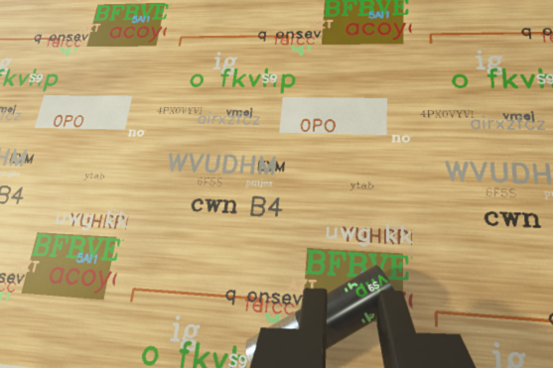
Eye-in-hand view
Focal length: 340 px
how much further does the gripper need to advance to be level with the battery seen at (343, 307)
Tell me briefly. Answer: Roughly 0.7 cm.
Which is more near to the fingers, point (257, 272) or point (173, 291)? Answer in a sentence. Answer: It's point (257, 272).
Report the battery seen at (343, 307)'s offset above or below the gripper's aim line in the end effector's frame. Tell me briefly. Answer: 0.6 cm down in the tool frame.
